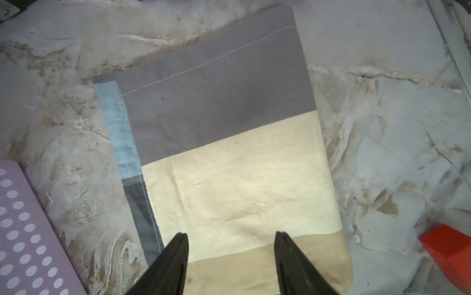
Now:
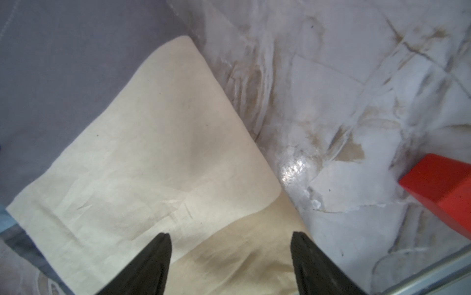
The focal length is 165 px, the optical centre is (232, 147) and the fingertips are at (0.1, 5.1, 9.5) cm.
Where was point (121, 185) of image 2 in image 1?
[230, 180]
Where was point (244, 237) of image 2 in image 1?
[308, 249]
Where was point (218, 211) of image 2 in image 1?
[295, 224]
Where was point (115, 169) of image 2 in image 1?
[233, 167]
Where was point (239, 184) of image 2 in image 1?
[319, 211]
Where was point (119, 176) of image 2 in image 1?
[233, 173]
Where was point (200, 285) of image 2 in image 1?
[268, 271]
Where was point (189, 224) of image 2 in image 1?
[270, 226]
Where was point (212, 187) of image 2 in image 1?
[298, 206]
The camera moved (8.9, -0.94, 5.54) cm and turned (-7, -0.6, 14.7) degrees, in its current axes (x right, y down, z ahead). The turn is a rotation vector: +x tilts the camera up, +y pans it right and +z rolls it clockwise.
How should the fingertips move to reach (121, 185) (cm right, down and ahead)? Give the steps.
Same point in image 1: (230, 180)
Lens distortion: small
With the camera's turn undone = (230, 180) rotated by (7, 0.6, -14.7) degrees = (237, 159)
Disparity in x = 237 - 121 = 116 px
Pixels from centre = 237 - 232 = 5 px
Depth = (focal length * move right - pixels from centre * move ahead) / disparity = (165 * 8.9 - 5 * 5.54) / 116 = (1468.5 - 27.7) / 116 = 1440.8 / 116 = 12.4 cm
Right of the camera ≈ -8.3 cm
Down from the camera ≈ 2.7 cm
From the fingertips = (right, down, depth) - fingertips = (-8.3, 2.7, 12.4) - (0.1, 5.1, 9.5) = (-8.4, -2.4, 2.9) cm
Between the fingers? no
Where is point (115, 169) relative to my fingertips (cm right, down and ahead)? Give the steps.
Same point in image 1: (233, 167)
Lens distortion: small
With the camera's turn undone = (233, 167) rotated by (7, 0.6, -14.7) degrees = (237, 146)
Disparity in x = 237 - 115 = 122 px
Pixels from centre = 237 - 232 = 5 px
Depth = (focal length * move right - pixels from centre * move ahead) / disparity = (165 * 8.9 - 5 * 5.54) / 122 = (1468.5 - 27.7) / 122 = 1440.8 / 122 = 11.8 cm
Right of the camera = (x - centre x) * depth / focal length = (115 - 232) * 11.8 / 165 = -8.4 cm
Down from the camera = (y - centre y) * depth / focal length = (169 - 147) * 11.8 / 165 = 1.6 cm
From the fingertips = (right, down, depth) - fingertips = (-8.4, 1.6, 11.8) - (0.1, 5.1, 9.5) = (-8.5, -3.5, 2.3) cm
Between the fingers? no
